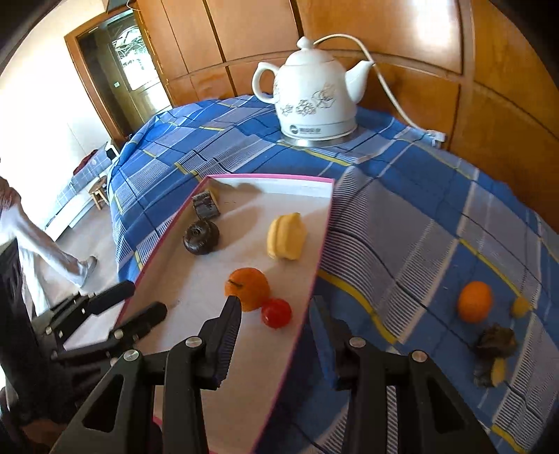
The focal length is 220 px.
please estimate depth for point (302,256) 21.9 cm
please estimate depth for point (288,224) 21.0 cm
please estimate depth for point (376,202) 23.0 cm
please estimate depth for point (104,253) 119.9 cm
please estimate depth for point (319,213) 24.6 cm
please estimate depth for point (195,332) 19.1 cm
